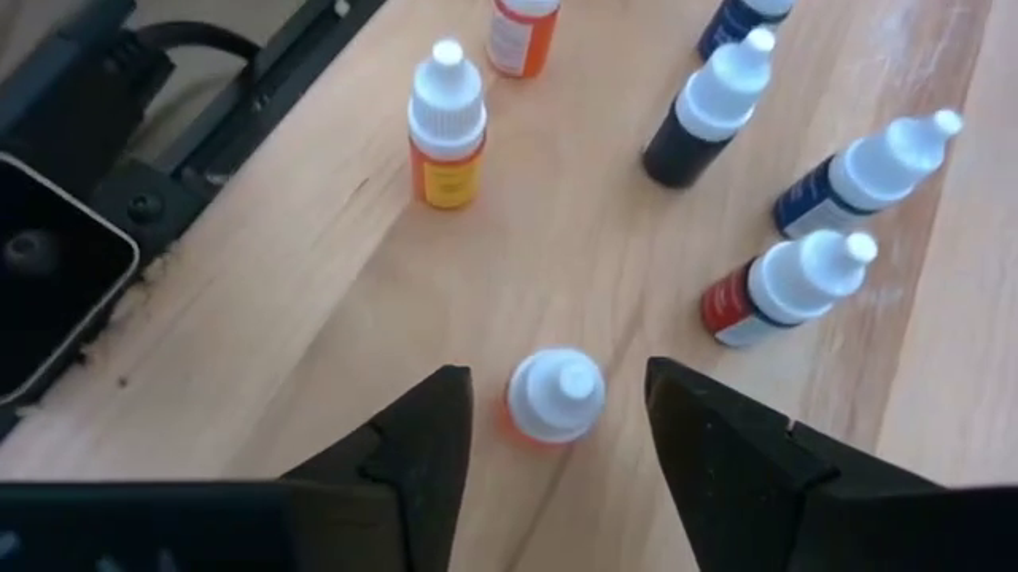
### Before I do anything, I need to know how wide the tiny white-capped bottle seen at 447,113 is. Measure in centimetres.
1.7 centimetres

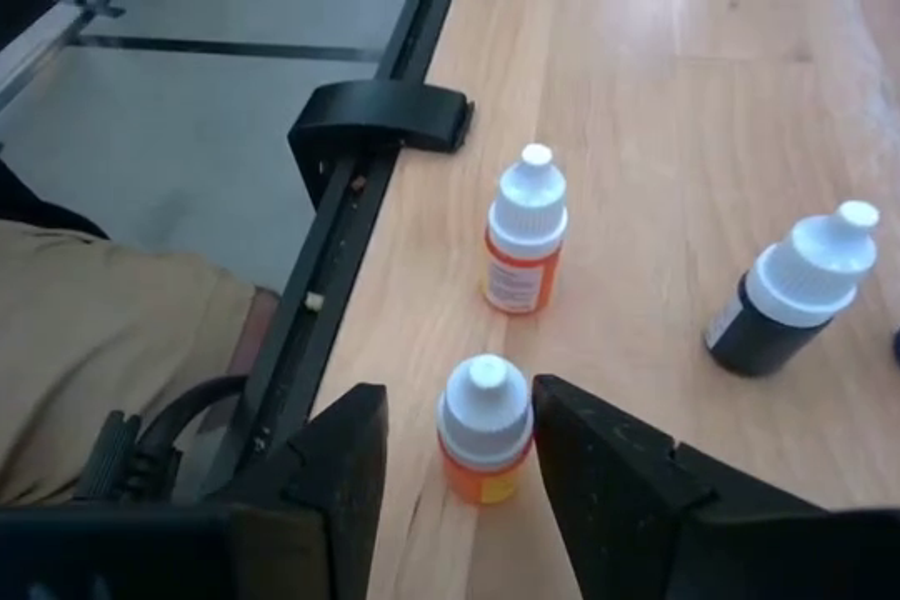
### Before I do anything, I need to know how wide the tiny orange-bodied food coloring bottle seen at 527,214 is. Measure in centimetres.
1.6 centimetres

